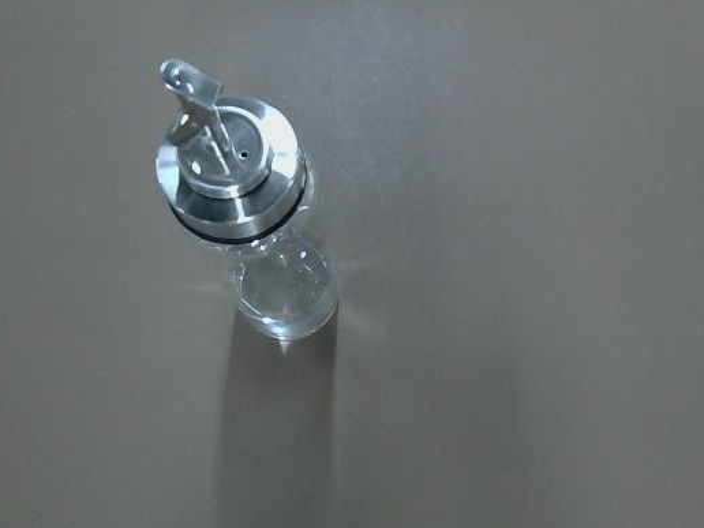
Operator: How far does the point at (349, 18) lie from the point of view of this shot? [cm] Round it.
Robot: Depth: 44 cm.
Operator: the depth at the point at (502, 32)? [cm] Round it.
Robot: About 43 cm from the camera.
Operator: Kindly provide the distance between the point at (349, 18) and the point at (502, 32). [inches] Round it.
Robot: They're about 4 in apart.
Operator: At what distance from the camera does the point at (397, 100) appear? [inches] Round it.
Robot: The point at (397, 100) sits about 16 in away.
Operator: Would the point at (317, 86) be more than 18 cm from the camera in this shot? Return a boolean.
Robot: True
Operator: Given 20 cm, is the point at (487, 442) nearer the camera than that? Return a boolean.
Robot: False
